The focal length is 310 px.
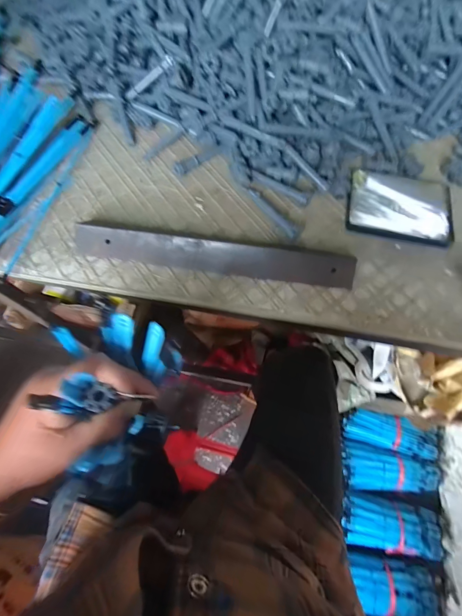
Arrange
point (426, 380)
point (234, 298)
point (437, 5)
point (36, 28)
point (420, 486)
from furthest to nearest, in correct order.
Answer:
point (420, 486), point (426, 380), point (36, 28), point (437, 5), point (234, 298)

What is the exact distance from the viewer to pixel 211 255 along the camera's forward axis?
350 millimetres

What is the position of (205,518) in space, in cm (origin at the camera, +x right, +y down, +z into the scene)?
(-2.9, 24.4, 37.0)

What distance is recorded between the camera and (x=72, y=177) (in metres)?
0.399

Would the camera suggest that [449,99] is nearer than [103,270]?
No

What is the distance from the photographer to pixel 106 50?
0.435 m

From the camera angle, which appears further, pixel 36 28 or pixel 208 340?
pixel 208 340

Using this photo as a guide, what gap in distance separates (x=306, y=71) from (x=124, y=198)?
0.290 m

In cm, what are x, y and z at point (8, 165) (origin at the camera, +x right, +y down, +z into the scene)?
(-25.6, -16.4, 35.7)

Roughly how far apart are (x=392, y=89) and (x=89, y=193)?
45.5 centimetres

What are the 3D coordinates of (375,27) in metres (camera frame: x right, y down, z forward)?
(0.199, -0.386, 0.421)

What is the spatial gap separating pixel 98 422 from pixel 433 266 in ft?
1.277

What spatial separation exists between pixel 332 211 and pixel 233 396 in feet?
2.554

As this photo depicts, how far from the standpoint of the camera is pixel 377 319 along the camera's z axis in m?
0.348

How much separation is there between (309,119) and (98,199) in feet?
0.962

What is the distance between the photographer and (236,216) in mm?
390

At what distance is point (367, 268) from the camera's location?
0.368 metres

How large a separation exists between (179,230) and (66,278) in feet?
0.461

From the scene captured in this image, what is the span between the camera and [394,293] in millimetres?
359

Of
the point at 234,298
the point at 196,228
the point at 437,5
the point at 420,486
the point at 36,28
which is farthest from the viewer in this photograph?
the point at 420,486

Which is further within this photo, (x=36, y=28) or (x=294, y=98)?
(x=36, y=28)

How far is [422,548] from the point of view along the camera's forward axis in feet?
2.726

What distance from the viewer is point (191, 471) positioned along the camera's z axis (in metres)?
0.628
